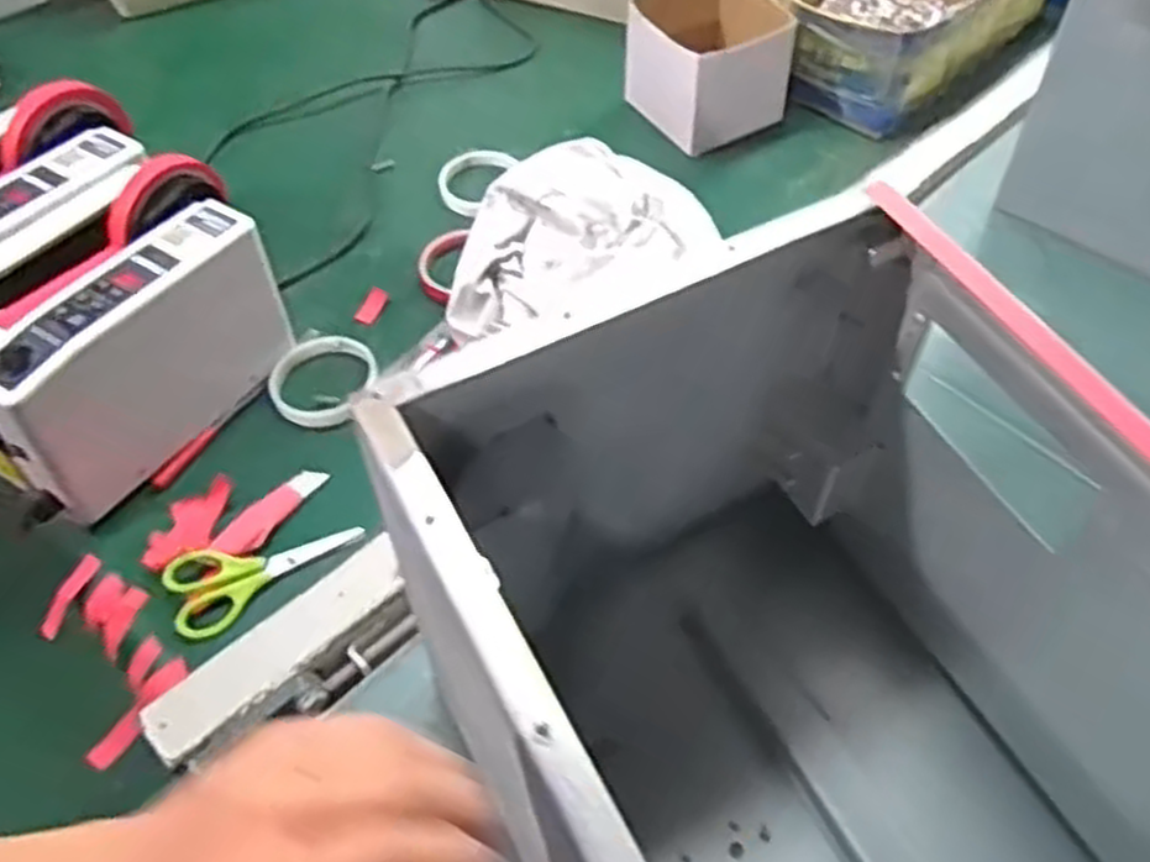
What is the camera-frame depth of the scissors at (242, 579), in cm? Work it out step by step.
Edge pixels: (188, 642), (356, 527)
True span across the view ≈ 14.4 cm
Apparent span = √((356 - 188)² + (642 - 527)²) = 204 px
Focal length ≈ 990 px
Distance from the camera = focal length · true span / apparent span = 990 · 14.4 / 204 = 69.9 cm
